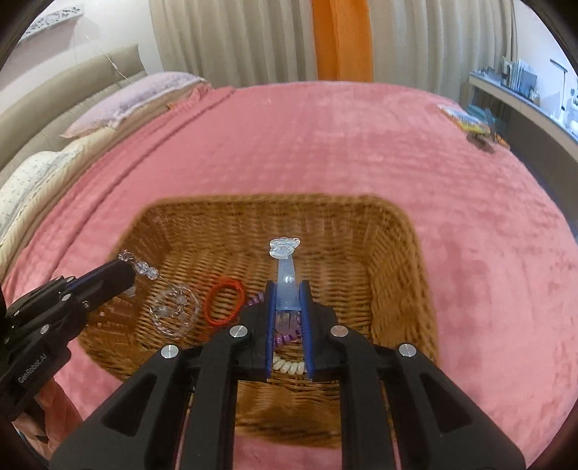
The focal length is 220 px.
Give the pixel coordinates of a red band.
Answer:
[224,302]

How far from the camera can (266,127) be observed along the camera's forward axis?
0.51 m

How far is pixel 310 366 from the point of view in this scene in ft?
0.22

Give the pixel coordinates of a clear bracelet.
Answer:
(175,311)

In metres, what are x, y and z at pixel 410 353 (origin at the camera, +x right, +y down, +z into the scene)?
(0.044, 0.042, 0.063)

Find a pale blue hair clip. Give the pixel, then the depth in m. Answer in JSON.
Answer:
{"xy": [286, 267], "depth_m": 0.136}

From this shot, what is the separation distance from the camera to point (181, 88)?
866 millimetres

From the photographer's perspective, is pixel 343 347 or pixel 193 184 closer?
pixel 343 347

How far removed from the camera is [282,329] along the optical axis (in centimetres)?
11.6

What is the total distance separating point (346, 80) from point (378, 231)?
5.465ft

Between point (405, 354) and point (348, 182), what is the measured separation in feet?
0.90

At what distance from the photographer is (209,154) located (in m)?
0.44

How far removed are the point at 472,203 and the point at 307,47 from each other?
164.2 centimetres

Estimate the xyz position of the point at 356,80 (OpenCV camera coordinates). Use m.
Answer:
(0.518, -1.166, 1.323)

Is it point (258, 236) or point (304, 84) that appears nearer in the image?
point (258, 236)

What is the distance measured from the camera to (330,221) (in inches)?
7.90

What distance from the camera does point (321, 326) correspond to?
0.278ft

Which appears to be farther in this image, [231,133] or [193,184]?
[231,133]

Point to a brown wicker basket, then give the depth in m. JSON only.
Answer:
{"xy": [397, 275], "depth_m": 0.155}

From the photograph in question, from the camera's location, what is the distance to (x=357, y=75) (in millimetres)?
1295

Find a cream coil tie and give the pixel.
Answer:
[289, 367]

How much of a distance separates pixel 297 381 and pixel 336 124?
0.51 m
